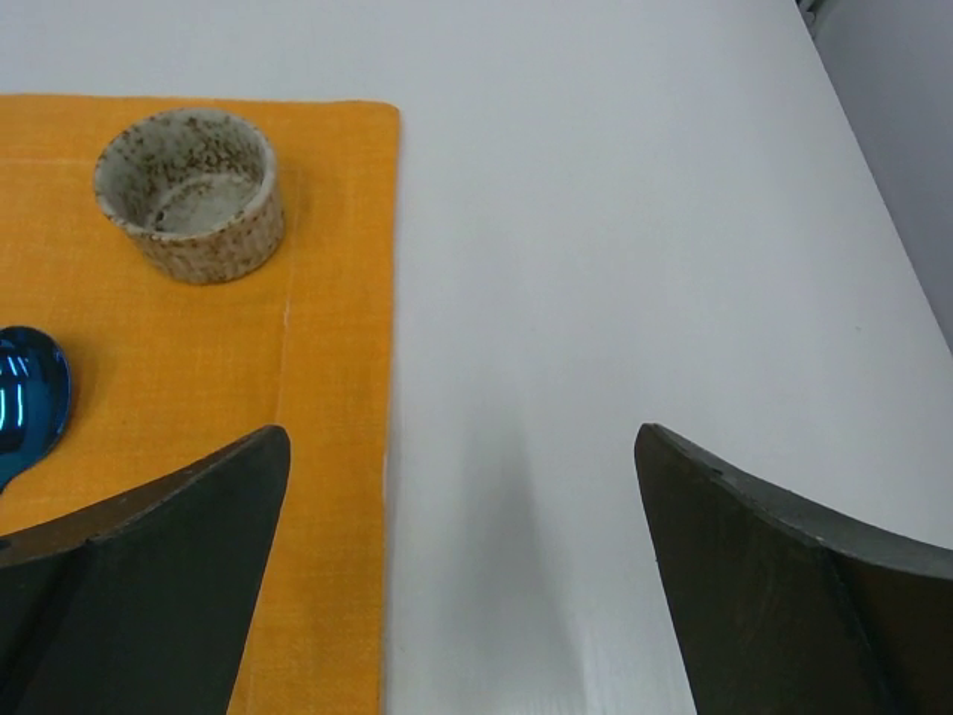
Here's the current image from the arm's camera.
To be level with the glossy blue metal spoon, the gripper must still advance 5.4 centimeters.
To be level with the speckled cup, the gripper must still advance 16.4 centimeters.
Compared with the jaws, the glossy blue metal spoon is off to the left.
